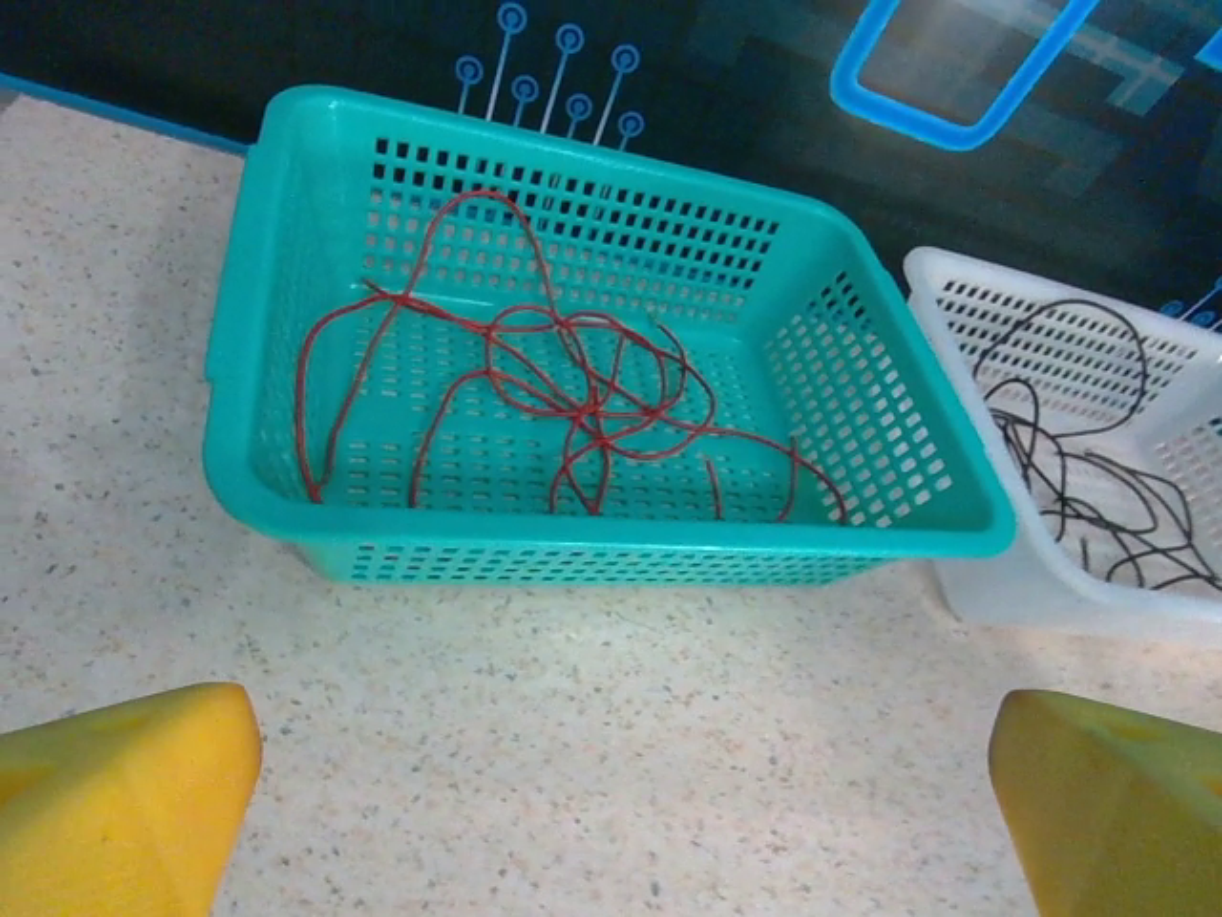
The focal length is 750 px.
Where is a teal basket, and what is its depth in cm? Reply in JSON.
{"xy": [249, 440], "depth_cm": 24.3}
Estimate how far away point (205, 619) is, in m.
0.30
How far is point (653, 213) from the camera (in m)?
0.45
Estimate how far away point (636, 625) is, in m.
0.37
